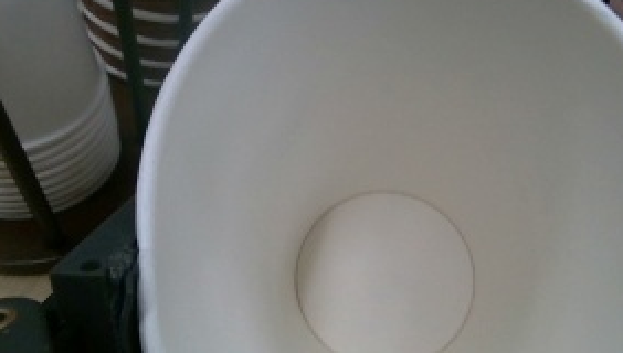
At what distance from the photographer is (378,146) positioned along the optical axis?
0.416ft

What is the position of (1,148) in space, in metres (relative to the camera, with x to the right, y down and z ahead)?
(-0.093, -0.008, 0.150)

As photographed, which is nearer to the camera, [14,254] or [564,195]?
[564,195]

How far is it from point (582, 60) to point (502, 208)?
4.3cm

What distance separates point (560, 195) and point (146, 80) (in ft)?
0.724

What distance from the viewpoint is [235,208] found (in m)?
0.099

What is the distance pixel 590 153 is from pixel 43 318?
0.090 meters

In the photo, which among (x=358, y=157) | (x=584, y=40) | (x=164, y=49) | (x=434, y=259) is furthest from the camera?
(x=164, y=49)

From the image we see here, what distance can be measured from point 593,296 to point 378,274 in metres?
0.081

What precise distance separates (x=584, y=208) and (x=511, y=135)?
0.021m

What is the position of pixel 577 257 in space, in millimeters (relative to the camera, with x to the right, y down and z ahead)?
(50, 15, 86)

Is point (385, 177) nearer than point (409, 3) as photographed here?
No

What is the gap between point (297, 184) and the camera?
12.6 centimetres

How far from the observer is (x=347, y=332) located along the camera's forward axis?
0.151 m

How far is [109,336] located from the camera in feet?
0.220

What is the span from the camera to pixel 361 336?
0.150m

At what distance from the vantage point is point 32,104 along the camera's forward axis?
6.71 inches

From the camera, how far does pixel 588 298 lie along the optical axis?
83 millimetres

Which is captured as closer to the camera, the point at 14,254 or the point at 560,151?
the point at 560,151

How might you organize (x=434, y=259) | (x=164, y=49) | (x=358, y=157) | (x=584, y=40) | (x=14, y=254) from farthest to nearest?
(x=164, y=49) > (x=14, y=254) > (x=434, y=259) > (x=358, y=157) > (x=584, y=40)

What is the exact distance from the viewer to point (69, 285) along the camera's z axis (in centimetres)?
6.6

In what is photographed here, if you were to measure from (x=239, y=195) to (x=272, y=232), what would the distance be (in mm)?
31

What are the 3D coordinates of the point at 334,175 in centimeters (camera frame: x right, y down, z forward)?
(0.7, 0.0, 13.9)
